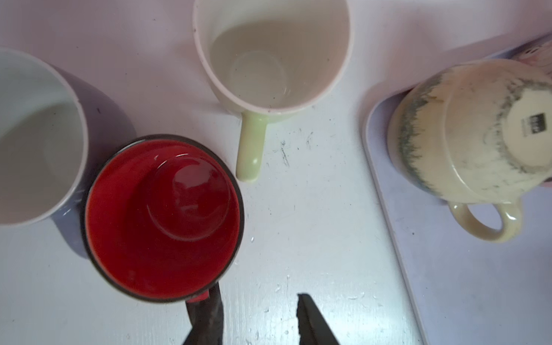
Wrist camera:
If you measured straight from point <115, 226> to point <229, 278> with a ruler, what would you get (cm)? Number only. 11.3
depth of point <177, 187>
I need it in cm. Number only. 21.3
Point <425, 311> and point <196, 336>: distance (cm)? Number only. 27.1
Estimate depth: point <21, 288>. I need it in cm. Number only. 20.0
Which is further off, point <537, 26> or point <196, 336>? point <537, 26>
